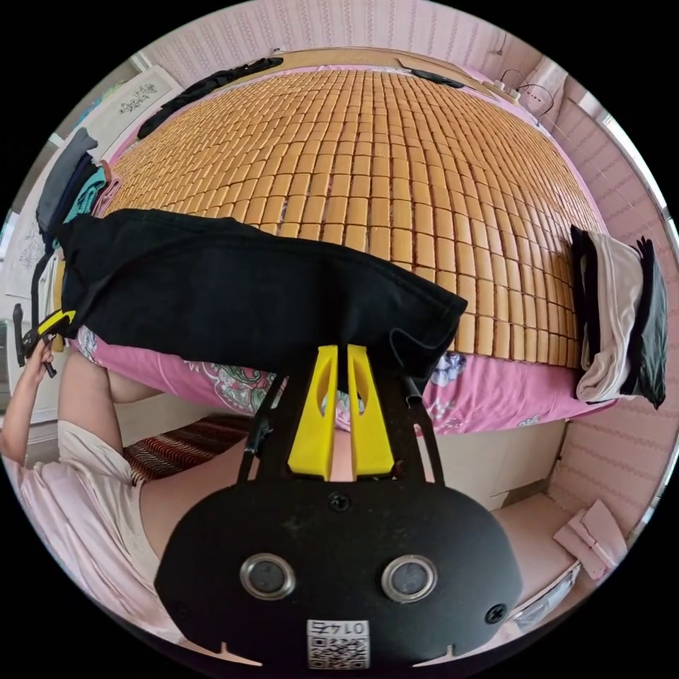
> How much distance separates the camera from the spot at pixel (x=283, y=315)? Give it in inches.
6.7 inches.
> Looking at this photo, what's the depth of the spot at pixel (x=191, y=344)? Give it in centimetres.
18.1 centimetres.
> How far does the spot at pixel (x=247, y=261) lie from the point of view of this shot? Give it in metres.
0.174 metres.
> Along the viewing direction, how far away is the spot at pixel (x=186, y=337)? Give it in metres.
0.179 metres.
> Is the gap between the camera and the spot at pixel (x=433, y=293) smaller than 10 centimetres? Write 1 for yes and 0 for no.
0
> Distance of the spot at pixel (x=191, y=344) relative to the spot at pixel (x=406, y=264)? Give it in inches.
9.5 inches.
